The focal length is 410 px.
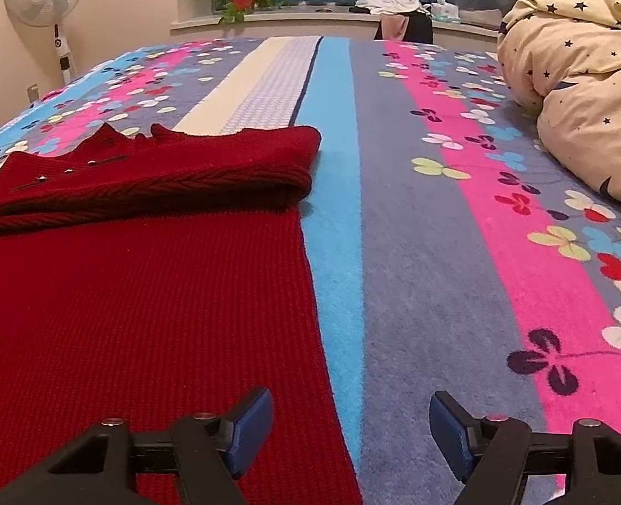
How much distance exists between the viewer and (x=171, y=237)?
1.233 ft

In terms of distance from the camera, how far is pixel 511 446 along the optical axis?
0.072m

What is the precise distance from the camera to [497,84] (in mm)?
1021

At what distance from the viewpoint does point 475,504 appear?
0.054 meters

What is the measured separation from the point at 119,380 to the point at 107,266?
131 millimetres

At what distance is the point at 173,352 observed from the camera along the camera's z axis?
27.2 cm

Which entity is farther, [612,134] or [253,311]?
[612,134]

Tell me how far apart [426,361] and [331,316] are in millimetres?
79

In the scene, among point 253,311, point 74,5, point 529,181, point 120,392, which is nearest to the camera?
point 120,392

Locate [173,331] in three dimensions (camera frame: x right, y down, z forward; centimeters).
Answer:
(-10.0, 5.5, 28.8)

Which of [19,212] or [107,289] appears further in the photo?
[19,212]

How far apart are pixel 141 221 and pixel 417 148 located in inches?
15.65

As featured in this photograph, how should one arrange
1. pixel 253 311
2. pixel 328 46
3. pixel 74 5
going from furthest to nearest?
1. pixel 74 5
2. pixel 328 46
3. pixel 253 311

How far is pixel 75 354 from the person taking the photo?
271mm

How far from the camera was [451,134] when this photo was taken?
2.171 feet

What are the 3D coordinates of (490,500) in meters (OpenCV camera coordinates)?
(0.029, 0.040, 0.055)

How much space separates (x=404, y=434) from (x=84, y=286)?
0.936 ft

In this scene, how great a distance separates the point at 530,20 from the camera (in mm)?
594

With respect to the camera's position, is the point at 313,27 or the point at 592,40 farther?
the point at 313,27

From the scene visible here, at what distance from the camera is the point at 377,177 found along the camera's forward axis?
50.6cm

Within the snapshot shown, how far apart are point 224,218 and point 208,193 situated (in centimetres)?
3.3

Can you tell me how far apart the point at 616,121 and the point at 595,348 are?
0.380 metres

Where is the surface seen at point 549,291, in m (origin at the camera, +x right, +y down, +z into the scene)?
(0.219, 0.031, 0.338)
